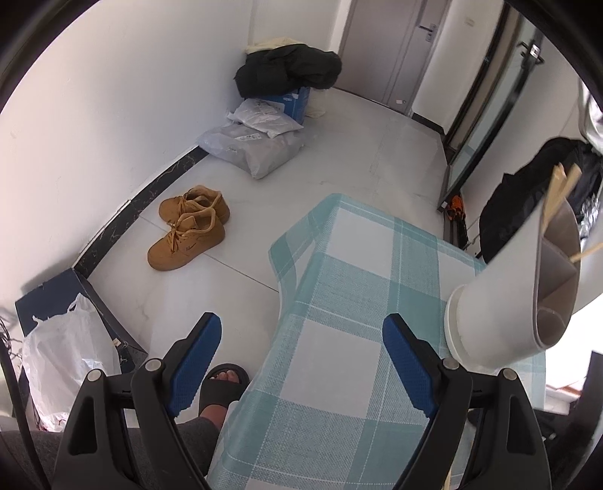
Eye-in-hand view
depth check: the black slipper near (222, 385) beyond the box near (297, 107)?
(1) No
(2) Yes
1
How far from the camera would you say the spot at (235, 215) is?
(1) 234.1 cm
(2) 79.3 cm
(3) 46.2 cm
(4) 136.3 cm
2
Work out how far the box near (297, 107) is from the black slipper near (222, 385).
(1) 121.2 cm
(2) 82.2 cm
1
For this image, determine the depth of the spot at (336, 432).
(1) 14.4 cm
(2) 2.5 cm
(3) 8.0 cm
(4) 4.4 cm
1
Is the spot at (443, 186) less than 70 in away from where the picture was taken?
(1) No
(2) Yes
2
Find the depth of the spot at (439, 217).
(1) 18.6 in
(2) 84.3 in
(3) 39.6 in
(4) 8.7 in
3
